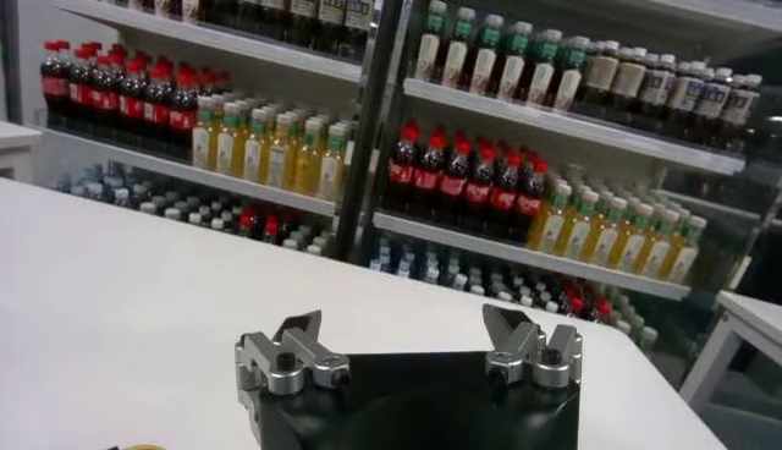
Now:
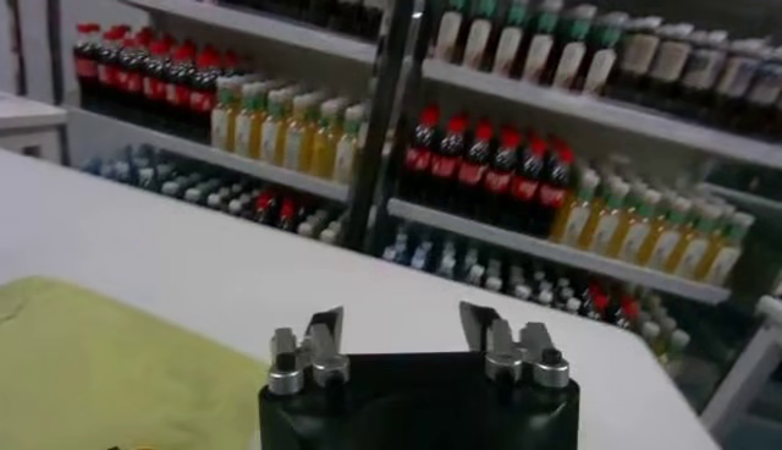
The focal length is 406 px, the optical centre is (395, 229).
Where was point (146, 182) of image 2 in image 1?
[122, 202]
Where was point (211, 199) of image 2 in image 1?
[193, 218]
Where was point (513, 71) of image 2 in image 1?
[489, 89]
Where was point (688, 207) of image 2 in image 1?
[651, 212]
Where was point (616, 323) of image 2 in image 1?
[595, 322]
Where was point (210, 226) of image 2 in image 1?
[215, 245]
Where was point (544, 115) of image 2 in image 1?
[515, 129]
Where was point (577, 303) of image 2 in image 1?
[555, 306]
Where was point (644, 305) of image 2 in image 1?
[614, 304]
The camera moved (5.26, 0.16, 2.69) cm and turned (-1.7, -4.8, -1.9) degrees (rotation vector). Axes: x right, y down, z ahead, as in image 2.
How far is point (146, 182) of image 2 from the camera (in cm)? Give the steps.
Same point in image 1: (122, 202)
Lens distortion: small
With the camera's turn undone = (122, 202) rotated by (1.7, 4.8, 1.9) degrees = (169, 183)
Disparity in x = 169 - 146 = 23 px
Pixels from centre = 169 - 395 = -226 px
Depth = (focal length · move right - pixels from centre · move ahead) / disparity = (406 · 5.26 - (-226) · 2.69) / 23 = (2135.56 - (-607.94)) / 23 = 2743.5 / 23 = 119.3 cm
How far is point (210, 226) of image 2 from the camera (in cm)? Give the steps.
Same point in image 1: (215, 245)
Lens distortion: small
With the camera's turn undone = (215, 245) rotated by (1.7, 4.8, 1.9) degrees = (254, 227)
Disparity in x = 254 - 210 = 44 px
Pixels from centre = 254 - 395 = -141 px
Depth = (focal length · move right - pixels from centre · move ahead) / disparity = (406 · 5.26 - (-141) · 2.69) / 44 = (2135.56 - (-379.29)) / 44 = 2514.85 / 44 = 57.2 cm
